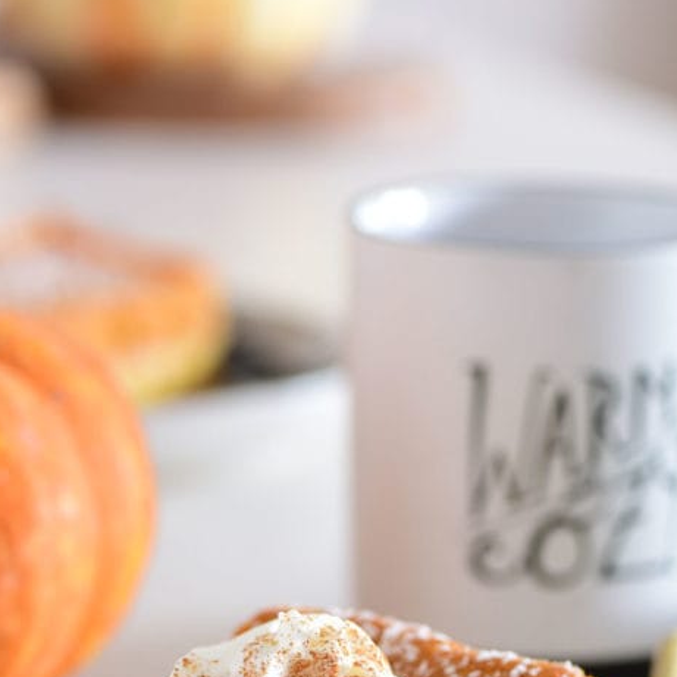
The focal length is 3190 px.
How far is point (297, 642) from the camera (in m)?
0.519
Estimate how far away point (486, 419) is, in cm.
64.0
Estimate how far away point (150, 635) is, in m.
0.712
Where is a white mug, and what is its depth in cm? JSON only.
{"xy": [548, 411], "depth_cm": 63.7}
